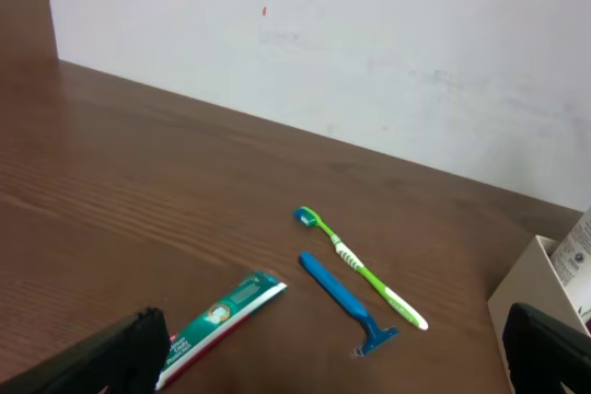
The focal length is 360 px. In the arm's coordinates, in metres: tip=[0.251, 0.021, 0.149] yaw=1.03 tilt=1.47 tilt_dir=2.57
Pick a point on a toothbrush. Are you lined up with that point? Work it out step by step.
Toothbrush: at (304, 213)
Where the gripper would land if lowered straight down: below the picture
Error right in the picture ≈ 0.014 m
Error up in the picture ≈ 0.266 m
Picture right, in the arm's axes = (cos(yaw), sin(yaw)) = (cos(1.03), sin(1.03)) = (0.515, 0.857)
Picture up, in the arm's axes = (-sin(yaw), cos(yaw)) = (-0.857, 0.515)
Move = error right × picture right + error up × picture up = 0.014 × (0.515, 0.857) + 0.266 × (-0.857, 0.515) = (-0.221, 0.149) m
Goal = tip + move = (0.251, 0.021) + (-0.221, 0.149) = (0.030, 0.170) m
Distance to move = √((-0.221)² + 0.149²) = 0.267 m
Lined up (within 0.02 m)? 0.267 ≥ 0.02, so no
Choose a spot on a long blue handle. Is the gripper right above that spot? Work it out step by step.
Long blue handle: at (316, 269)
Where the gripper would land if lowered straight down: below the picture
Error right in the picture ≈ 0.030 m
Error up in the picture ≈ 0.180 m
Picture right, in the arm's axes = (cos(yaw), sin(yaw)) = (cos(1.03), sin(1.03)) = (0.515, 0.857)
Picture up, in the arm's axes = (-sin(yaw), cos(yaw)) = (-0.857, 0.515)
Move = error right × picture right + error up × picture up = 0.030 × (0.515, 0.857) + 0.180 × (-0.857, 0.515) = (-0.139, 0.118) m
Goal = tip + move = (0.251, 0.021) + (-0.139, 0.118) = (0.112, 0.139) m
Distance to move = √((-0.139)² + 0.118²) = 0.182 m
Lined up (within 0.02 m)? 0.182 ≥ 0.02, so no
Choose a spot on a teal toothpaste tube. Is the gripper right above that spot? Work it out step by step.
Teal toothpaste tube: at (261, 286)
Where the gripper would land if lowered straight down: below the picture
Error right in the picture ≈ -0.017 m
Error up in the picture ≈ 0.150 m
Picture right, in the arm's axes = (cos(yaw), sin(yaw)) = (cos(1.03), sin(1.03)) = (0.515, 0.857)
Picture up, in the arm's axes = (-sin(yaw), cos(yaw)) = (-0.857, 0.515)
Move = error right × picture right + error up × picture up = -0.017 × (0.515, 0.857) + 0.150 × (-0.857, 0.515) = (-0.137, 0.063) m
Goal = tip + move = (0.251, 0.021) + (-0.137, 0.063) = (0.114, 0.084) m
Distance to move = √((-0.137)² + 0.063²) = 0.151 m
Lined up (within 0.02 m)? 0.151 ≥ 0.02, so no
